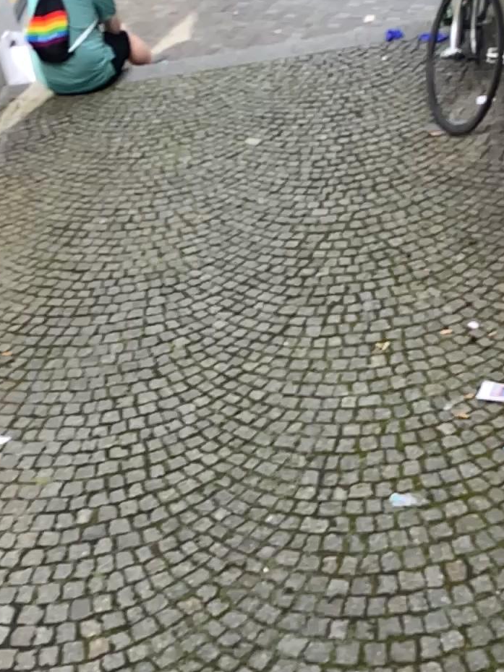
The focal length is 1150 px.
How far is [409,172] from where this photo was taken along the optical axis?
16.1 ft

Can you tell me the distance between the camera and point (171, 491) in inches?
131

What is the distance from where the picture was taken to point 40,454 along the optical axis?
11.8ft

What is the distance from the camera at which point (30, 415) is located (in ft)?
12.4

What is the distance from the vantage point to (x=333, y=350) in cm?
386

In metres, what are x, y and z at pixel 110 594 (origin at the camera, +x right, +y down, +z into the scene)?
(-0.37, 0.68, 3.01)

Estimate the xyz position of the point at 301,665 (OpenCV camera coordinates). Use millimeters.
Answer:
(117, 782, 2709)

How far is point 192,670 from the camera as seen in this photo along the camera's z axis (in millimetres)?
2748

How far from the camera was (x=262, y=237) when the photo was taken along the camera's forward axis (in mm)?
4650

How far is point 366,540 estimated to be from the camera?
3.03 m

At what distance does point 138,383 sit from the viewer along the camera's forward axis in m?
3.86
